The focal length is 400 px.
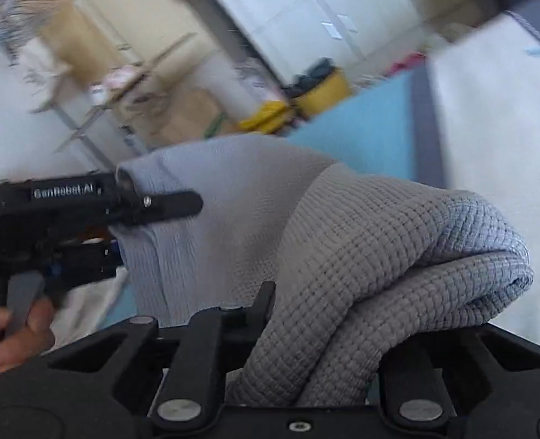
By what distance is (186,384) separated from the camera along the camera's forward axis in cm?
6.5

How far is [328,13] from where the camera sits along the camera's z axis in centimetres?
158.7

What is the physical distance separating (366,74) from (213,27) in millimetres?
714

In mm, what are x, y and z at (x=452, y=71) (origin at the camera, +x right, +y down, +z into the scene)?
(192, -156, 382)

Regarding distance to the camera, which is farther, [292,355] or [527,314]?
[527,314]

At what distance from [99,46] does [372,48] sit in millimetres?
1363

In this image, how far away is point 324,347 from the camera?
80mm

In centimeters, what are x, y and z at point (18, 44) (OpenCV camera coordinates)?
(-128.4, -85.2, 163.0)

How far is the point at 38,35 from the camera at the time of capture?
1700 mm

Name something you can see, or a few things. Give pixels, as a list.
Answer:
- grey waffle-knit garment (359,246)

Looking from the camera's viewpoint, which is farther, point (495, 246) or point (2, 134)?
point (2, 134)

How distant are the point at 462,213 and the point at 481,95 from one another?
29.8 centimetres

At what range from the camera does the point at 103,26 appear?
1787 millimetres

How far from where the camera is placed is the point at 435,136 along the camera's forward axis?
0.315 meters

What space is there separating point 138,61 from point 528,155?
2009mm

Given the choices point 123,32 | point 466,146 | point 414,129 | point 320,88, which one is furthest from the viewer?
point 123,32

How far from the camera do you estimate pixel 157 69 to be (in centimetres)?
189.1

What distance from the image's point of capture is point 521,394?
54 millimetres
